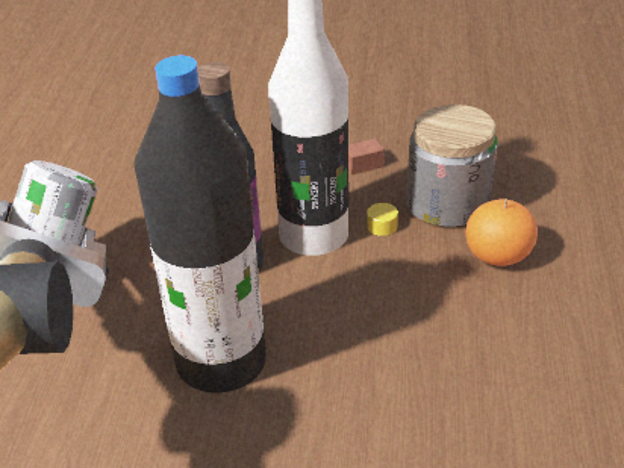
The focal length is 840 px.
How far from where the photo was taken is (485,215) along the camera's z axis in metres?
0.860

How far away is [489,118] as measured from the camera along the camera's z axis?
0.906m

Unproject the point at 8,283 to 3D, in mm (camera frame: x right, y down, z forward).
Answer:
(-204, 33, 545)

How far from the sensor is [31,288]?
1.782 feet

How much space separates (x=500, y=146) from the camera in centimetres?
105.2

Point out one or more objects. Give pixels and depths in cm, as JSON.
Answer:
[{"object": "bottle", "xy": [202, 234], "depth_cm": 64.5}, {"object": "jar", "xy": [450, 164], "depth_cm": 88.1}, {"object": "block", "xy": [365, 156], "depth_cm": 100.9}]

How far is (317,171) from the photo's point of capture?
0.841 meters

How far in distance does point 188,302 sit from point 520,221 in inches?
13.64

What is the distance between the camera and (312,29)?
770 mm

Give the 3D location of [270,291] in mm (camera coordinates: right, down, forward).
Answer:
(-44, 59, 869)

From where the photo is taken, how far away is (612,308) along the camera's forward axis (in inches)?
33.03

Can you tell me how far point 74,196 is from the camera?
810mm
